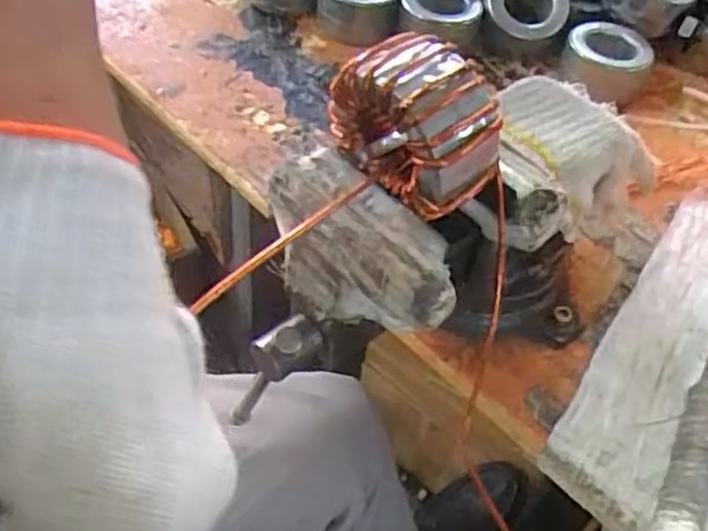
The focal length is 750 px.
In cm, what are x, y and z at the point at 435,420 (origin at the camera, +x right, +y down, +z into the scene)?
(11.7, 22.4, 108.3)

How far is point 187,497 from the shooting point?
164mm

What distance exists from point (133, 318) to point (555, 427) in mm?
303

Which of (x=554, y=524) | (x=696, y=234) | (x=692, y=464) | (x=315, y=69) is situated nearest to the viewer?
(x=692, y=464)

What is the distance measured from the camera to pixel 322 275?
340 millimetres

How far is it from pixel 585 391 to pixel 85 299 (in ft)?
1.105

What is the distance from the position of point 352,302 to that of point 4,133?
19.2 cm

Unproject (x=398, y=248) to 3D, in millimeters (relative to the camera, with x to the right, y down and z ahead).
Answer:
(19, -7, 325)

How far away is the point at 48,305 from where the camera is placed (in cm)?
16.0

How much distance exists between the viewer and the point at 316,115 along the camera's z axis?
1.894 feet

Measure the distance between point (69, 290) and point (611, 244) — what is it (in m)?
0.423

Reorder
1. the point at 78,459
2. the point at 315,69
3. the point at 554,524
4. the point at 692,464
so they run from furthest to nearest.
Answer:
the point at 554,524
the point at 315,69
the point at 692,464
the point at 78,459

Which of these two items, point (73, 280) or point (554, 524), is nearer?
point (73, 280)

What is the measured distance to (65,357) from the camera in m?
0.157

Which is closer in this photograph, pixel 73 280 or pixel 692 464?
pixel 73 280

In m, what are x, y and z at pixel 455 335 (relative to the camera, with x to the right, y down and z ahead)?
(0.062, 0.043, 0.459)

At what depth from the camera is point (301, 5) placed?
0.669 metres

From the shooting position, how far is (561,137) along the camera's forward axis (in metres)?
0.408

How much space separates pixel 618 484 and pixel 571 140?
0.186 metres

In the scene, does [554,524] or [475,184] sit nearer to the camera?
[475,184]

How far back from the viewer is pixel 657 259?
1.662 ft

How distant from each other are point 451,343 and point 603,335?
3.76 inches

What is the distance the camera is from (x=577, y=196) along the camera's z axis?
416mm
